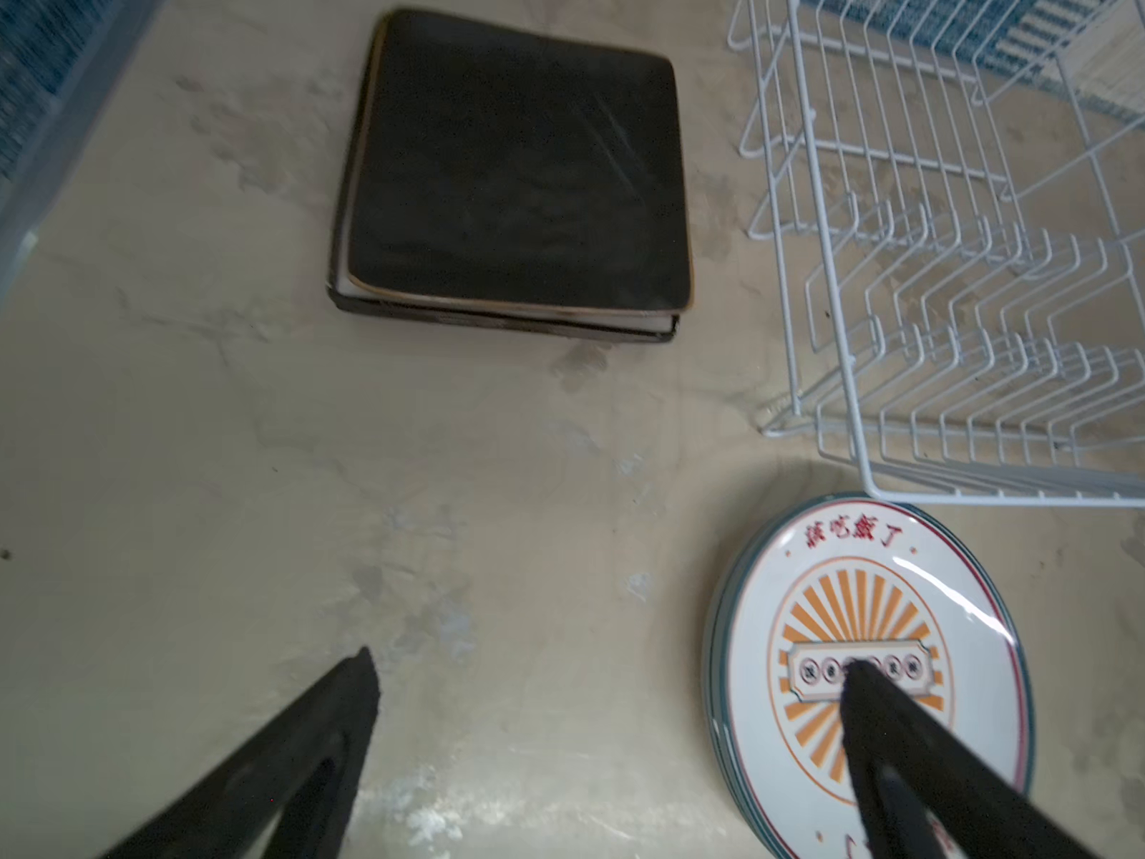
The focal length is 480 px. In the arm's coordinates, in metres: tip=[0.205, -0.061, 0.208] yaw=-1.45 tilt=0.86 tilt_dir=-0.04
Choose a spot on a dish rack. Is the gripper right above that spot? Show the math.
Dish rack: pixel (980, 427)
Spot straight below the gripper: (537, 645)
Offset right in the image: about 0.342 m
Offset up in the image: about 0.143 m
Image right, in the arm's axes = (cos(yaw), sin(yaw)) = (cos(-1.45), sin(-1.45)) = (0.121, -0.993)
Image up, in the arm's axes = (-sin(yaw), cos(yaw)) = (0.993, 0.121)
Move = offset right * image right + offset up * image up = 0.342 * (0.121, -0.993) + 0.143 * (0.993, 0.121) = (0.183, -0.322) m
Goal = tip + move = (0.205, -0.061) + (0.183, -0.322) = (0.388, -0.383) m
Length of the move = sqrt(0.183^2 + (-0.322)^2) = 0.370 m
Lined up (within 0.02 m)? 0.370 >= 0.02, so no
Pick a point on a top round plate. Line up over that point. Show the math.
Top round plate: pixel (856, 580)
Spot straight below the gripper: (537, 645)
Offset right in the image: about 0.197 m
Offset up in the image: about 0.033 m
Image right, in the arm's axes = (cos(yaw), sin(yaw)) = (cos(-1.45), sin(-1.45)) = (0.121, -0.993)
Image up, in the arm's axes = (-sin(yaw), cos(yaw)) = (0.993, 0.121)
Move = offset right * image right + offset up * image up = 0.197 * (0.121, -0.993) + 0.033 * (0.993, 0.121) = (0.057, -0.192) m
Goal = tip + move = (0.205, -0.061) + (0.057, -0.192) = (0.262, -0.253) m
Length of the move = sqrt(0.057^2 + (-0.192)^2) = 0.200 m
Lined up to begin with (within 0.02 m)? 0.200 >= 0.02, so no
